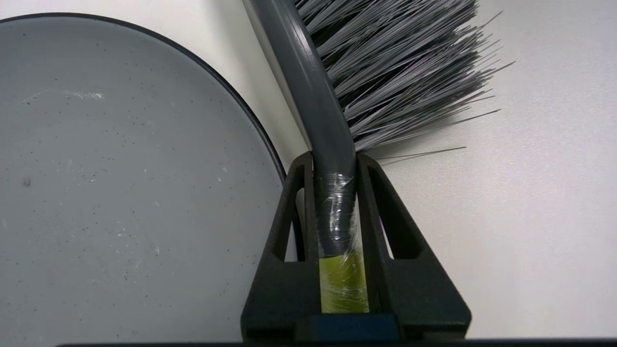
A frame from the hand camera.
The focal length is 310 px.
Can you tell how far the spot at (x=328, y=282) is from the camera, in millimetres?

111

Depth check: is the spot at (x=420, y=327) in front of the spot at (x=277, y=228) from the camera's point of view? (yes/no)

Yes

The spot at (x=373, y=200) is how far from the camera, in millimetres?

103

